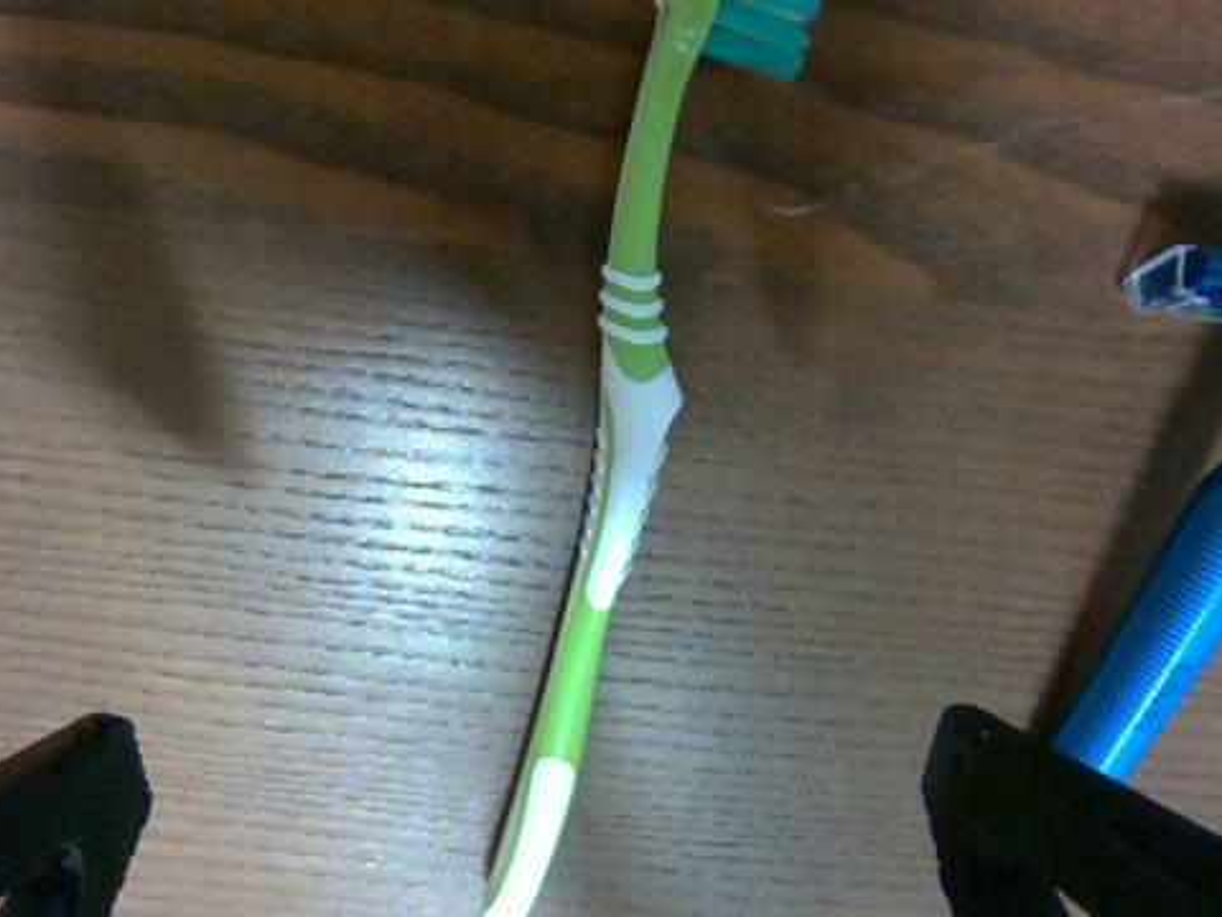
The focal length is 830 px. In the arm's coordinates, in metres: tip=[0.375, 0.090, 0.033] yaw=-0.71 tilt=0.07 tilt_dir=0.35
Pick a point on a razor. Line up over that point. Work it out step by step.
Razor: at (1200, 587)
Going straight down, the gripper lands at: (500, 560)
Error right in the image ≈ 0.105 m
Error up in the image ≈ 0.004 m
Image right, in the arm's axes = (cos(yaw), sin(yaw)) = (cos(-0.71), sin(-0.71)) = (0.758, -0.652)
Image up, in the arm's axes = (-sin(yaw), cos(yaw)) = (0.652, 0.758)
Move = error right * image right + error up * image up = 0.105 * (0.758, -0.652) + 0.004 * (0.652, 0.758) = (0.082, -0.065) m
Target = tip + move = (0.375, 0.090) + (0.082, -0.065) = (0.457, 0.025) m
Length of the move = sqrt(0.082^2 + (-0.065)^2) = 0.105 m
Lined up before moving (within 0.02 m)? 0.105 >= 0.02, so no
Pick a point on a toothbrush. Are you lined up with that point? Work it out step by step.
Toothbrush: at (604, 510)
Going straight down, the gripper lands at: (500, 560)
Error right in the image ≈ 0.015 m
Error up in the image ≈ 0.015 m
Image right, in the arm's axes = (cos(yaw), sin(yaw)) = (cos(-0.71), sin(-0.71)) = (0.758, -0.652)
Image up, in the arm's axes = (-sin(yaw), cos(yaw)) = (0.652, 0.758)
Move = error right * image right + error up * image up = 0.015 * (0.758, -0.652) + 0.015 * (0.652, 0.758) = (0.021, 0.002) m
Target = tip + move = (0.375, 0.090) + (0.021, 0.002) = (0.396, 0.092) m
Length of the move = sqrt(0.021^2 + 0.002^2) = 0.021 m
Lined up (within 0.02 m)? 0.021 >= 0.02, so no
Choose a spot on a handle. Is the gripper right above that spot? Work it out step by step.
Handle: at (523, 829)
Going straight down, the gripper lands at: (500, 560)
Error right in the image ≈ 0.003 m
Error up in the image ≈ -0.050 m
Image right, in the arm's axes = (cos(yaw), sin(yaw)) = (cos(-0.71), sin(-0.71)) = (0.758, -0.652)
Image up, in the arm's axes = (-sin(yaw), cos(yaw)) = (0.652, 0.758)
Move = error right * image right + error up * image up = 0.003 * (0.758, -0.652) + (-0.050) * (0.652, 0.758) = (-0.030, -0.040) m
Target = tip + move = (0.375, 0.090) + (-0.030, -0.040) = (0.345, 0.050) m
Length of the move = sqrt((-0.030)^2 + (-0.040)^2) = 0.050 m
Lined up (within 0.02 m)? 0.050 >= 0.02, so no
